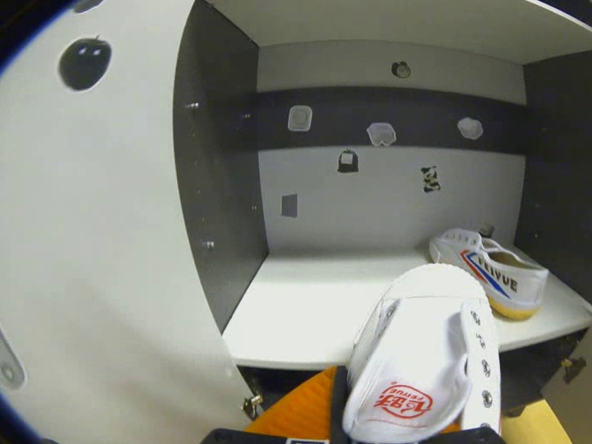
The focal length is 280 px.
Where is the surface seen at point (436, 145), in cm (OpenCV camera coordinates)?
(22.9, -15.2, 39.9)

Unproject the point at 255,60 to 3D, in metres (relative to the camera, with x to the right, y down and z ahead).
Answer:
(-0.084, -0.308, 0.383)

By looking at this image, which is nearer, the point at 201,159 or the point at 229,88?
the point at 201,159

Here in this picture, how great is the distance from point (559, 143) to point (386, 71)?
0.313 m

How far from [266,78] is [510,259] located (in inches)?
19.16

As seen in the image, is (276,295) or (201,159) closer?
(201,159)

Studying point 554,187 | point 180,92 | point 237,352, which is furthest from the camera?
point 554,187

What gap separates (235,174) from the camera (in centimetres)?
36.0

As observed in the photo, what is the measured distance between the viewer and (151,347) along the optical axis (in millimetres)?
140

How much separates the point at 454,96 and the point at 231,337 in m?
0.523

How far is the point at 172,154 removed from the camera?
0.180m

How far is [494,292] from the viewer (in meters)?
0.253

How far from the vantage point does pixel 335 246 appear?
493 mm

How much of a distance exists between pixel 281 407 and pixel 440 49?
0.552 m

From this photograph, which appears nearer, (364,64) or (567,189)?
(567,189)

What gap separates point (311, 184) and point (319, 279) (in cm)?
18.3

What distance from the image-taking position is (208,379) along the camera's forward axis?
19.3 cm

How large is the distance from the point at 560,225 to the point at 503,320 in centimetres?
21.6

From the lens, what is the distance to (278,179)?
46.5 cm

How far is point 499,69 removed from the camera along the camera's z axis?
316mm

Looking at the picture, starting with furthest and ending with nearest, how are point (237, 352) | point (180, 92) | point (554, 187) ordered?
point (554, 187) → point (237, 352) → point (180, 92)

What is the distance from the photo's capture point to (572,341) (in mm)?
193

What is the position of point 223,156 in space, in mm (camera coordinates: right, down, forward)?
(-91, -90, 318)
